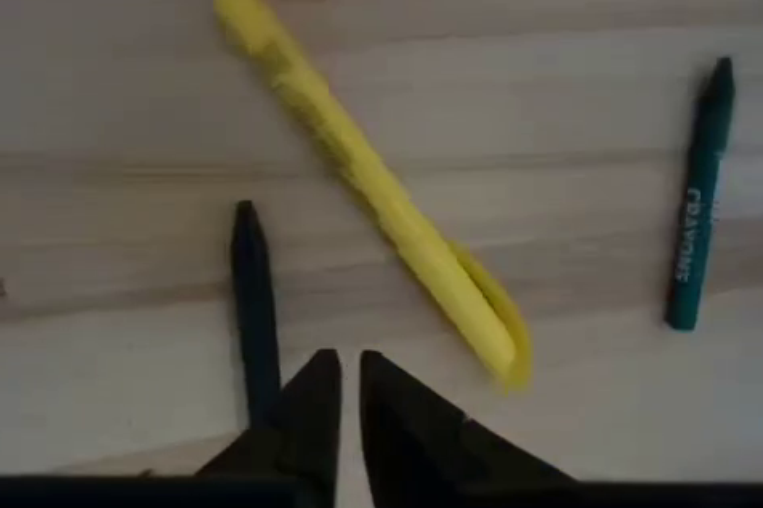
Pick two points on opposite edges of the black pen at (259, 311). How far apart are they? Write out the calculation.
True size ≈ 1.0 cm
Endpoints: (236, 314), (274, 310)
Apparent size = sqrt((274 - 236)^2 + (314 - 310)^2) = 38 px
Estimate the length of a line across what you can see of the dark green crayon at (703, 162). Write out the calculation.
True size ≈ 8.8 cm
Endpoints: (677, 329), (721, 58)
Apparent size = sqrt((721 - 677)^2 + (329 - 58)^2) = 275 px
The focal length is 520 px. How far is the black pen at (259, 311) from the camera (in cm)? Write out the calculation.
Depth = focal length * true size / apparent size = 520 * 1.0 / 38 = 13.7 cm
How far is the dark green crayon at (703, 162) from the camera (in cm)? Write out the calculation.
Depth = focal length * true size / apparent size = 520 * 8.8 / 275 = 16.6 cm
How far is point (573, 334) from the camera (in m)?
0.175
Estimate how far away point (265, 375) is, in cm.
14.3
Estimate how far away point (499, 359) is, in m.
0.155
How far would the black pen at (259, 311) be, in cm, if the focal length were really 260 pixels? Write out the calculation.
Depth = focal length * true size / apparent size = 260 * 1.0 / 38 = 6.8 cm
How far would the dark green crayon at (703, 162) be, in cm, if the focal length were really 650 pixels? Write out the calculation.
Depth = focal length * true size / apparent size = 650 * 8.8 / 275 = 20.8 cm
